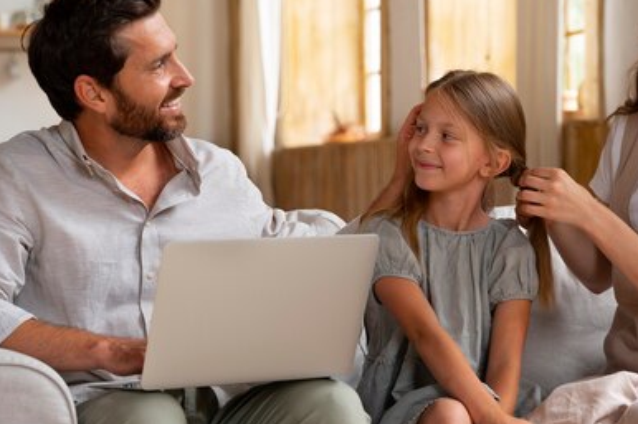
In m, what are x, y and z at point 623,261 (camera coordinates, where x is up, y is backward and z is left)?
(-0.08, -2.11, -0.50)

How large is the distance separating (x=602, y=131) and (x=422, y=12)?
1538 mm

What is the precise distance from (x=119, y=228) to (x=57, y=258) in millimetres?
117

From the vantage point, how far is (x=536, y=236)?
7.55 ft

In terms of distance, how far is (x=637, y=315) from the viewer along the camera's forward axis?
89.3 inches

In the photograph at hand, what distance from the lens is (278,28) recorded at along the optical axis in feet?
23.5

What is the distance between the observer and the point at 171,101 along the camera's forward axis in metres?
2.26

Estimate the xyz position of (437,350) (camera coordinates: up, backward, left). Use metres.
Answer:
(-0.22, -2.07, -0.19)

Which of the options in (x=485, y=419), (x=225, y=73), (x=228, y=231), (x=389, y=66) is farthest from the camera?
(x=225, y=73)

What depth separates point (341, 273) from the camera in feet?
6.16

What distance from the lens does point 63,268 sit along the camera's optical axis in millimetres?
2122

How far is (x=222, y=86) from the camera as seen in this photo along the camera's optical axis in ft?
25.3

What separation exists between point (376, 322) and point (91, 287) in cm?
51

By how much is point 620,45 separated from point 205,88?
11.7 feet

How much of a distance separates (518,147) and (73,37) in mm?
804

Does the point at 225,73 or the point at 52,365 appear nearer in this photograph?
the point at 52,365

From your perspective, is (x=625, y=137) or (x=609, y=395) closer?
(x=609, y=395)

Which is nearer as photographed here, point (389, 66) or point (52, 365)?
point (52, 365)

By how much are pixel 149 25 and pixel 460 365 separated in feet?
2.62

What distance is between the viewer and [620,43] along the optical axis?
447 cm

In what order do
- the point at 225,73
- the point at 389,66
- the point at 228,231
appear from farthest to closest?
1. the point at 225,73
2. the point at 389,66
3. the point at 228,231

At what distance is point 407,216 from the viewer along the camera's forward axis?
2278 mm

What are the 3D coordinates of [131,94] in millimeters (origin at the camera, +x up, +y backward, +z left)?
(200, -2230, 320)
